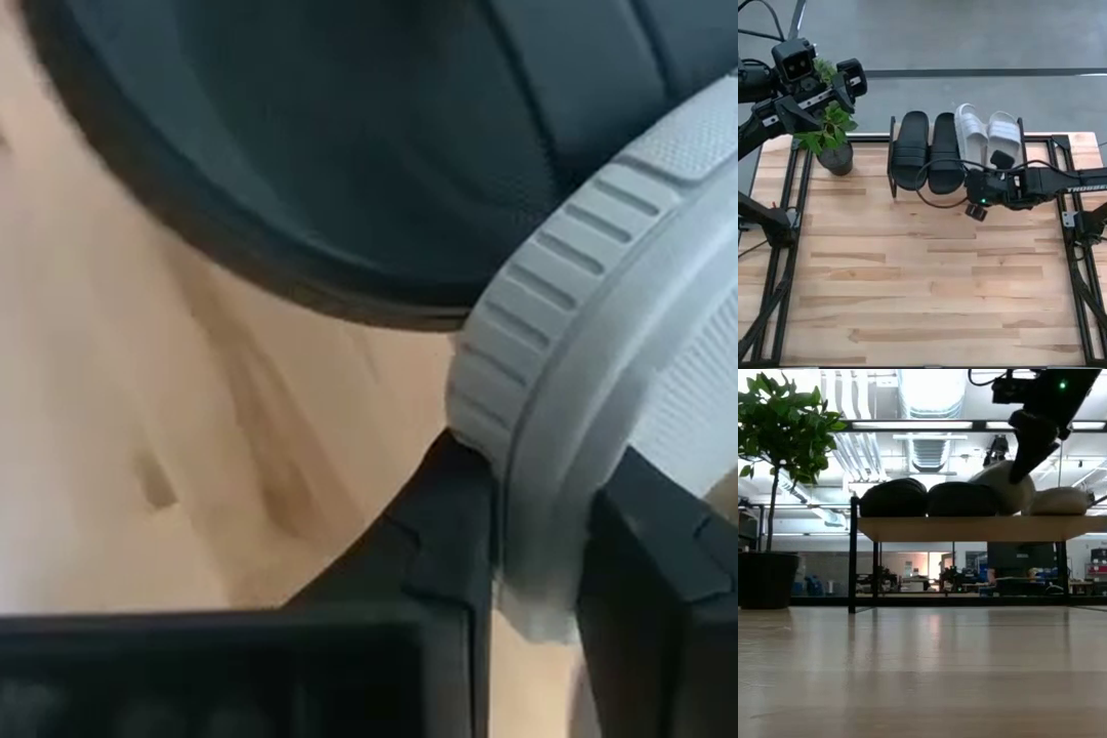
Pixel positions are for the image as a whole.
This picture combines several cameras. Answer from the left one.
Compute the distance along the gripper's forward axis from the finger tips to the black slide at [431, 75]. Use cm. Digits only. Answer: 4.0
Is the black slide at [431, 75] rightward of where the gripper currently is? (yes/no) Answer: no
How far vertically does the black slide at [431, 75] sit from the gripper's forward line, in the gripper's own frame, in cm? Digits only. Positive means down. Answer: -5.1
